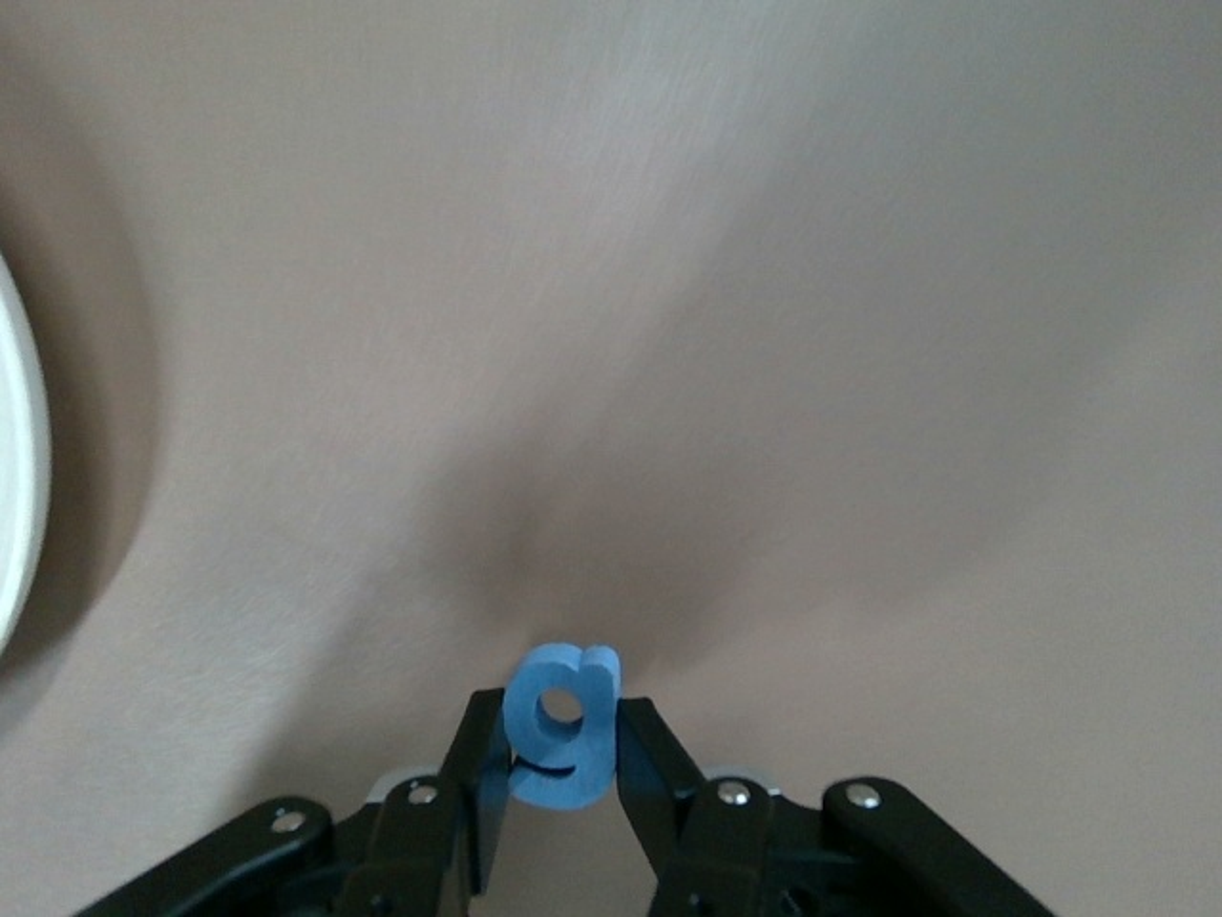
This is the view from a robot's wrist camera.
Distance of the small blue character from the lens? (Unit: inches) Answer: 6.0
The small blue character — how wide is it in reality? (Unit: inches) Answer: 0.9
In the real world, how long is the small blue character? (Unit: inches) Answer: 1.4
